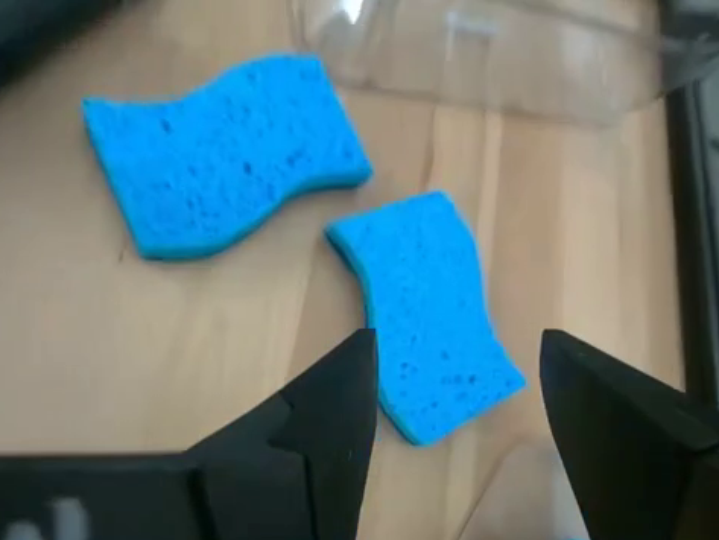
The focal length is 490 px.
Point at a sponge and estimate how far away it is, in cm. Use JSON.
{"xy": [212, 154], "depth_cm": 21.1}
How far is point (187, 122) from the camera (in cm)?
20.9
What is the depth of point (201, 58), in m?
0.24
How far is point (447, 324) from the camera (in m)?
0.23
